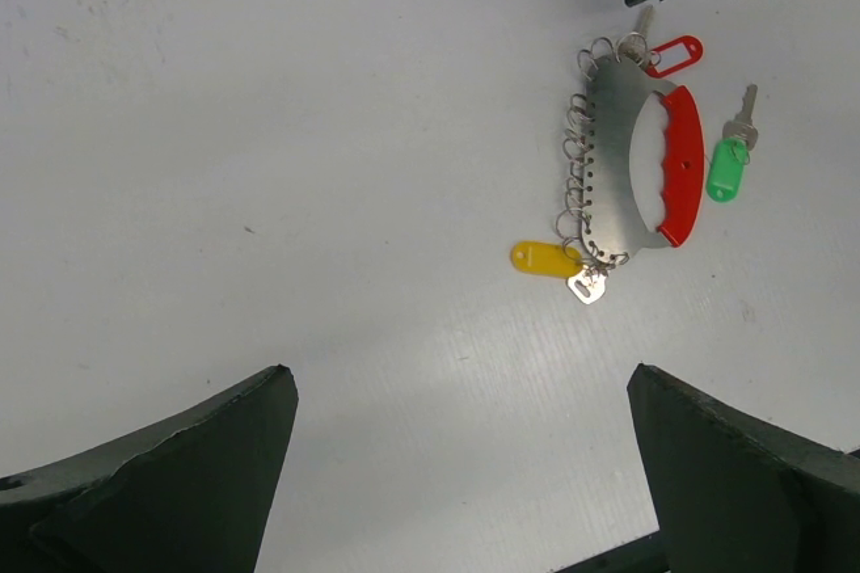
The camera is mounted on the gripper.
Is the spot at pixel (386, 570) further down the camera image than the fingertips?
Yes

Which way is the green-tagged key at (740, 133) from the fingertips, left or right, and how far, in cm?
Right: 19.7cm

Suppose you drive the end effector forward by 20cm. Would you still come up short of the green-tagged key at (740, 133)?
Yes

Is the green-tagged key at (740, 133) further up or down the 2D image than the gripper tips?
Up

